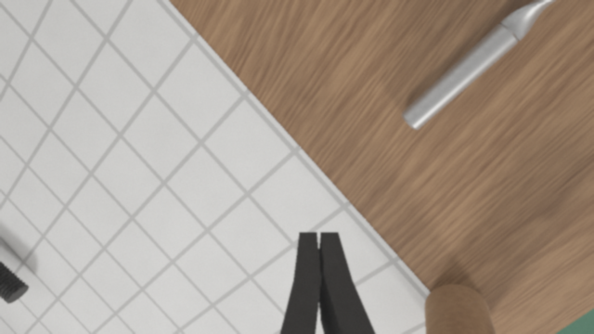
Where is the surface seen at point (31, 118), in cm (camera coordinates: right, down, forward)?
(-16.4, -3.0, 22.3)

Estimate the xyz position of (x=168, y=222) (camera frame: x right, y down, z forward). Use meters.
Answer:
(-0.077, 0.033, 0.216)

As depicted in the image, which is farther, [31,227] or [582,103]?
[31,227]

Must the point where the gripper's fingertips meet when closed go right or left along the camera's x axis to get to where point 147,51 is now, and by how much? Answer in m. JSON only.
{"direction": "left", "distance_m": 0.084}

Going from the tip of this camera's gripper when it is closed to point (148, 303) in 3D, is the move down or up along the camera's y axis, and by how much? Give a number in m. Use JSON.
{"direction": "down", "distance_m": 0.063}

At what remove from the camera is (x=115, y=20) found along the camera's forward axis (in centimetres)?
18.6

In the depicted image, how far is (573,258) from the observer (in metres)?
0.157

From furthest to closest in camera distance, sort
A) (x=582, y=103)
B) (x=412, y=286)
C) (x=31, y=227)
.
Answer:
(x=31, y=227) > (x=412, y=286) > (x=582, y=103)

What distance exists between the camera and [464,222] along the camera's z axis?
166 millimetres

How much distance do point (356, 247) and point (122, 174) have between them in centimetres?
14.3

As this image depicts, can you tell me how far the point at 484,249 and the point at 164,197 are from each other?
170mm

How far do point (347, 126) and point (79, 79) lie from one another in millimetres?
154

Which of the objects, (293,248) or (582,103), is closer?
(582,103)

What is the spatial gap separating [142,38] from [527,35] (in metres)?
0.174

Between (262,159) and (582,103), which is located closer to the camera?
(582,103)

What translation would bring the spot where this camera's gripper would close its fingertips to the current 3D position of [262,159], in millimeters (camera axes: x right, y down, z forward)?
(-24, -33, 66)

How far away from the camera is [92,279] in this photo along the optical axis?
0.824ft

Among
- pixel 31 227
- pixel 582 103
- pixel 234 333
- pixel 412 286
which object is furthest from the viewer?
pixel 31 227

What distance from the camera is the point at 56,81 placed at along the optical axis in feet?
0.686

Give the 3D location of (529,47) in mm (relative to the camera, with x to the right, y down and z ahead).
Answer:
(89, -46, 139)

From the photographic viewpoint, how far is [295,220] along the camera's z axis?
190 mm

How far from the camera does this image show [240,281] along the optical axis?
21.3 centimetres

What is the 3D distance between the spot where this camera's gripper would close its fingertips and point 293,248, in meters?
0.078

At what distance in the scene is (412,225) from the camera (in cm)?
17.3

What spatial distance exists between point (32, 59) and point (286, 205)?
0.559 feet

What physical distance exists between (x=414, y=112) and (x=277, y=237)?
0.319 feet

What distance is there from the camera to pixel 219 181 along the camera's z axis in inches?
7.75
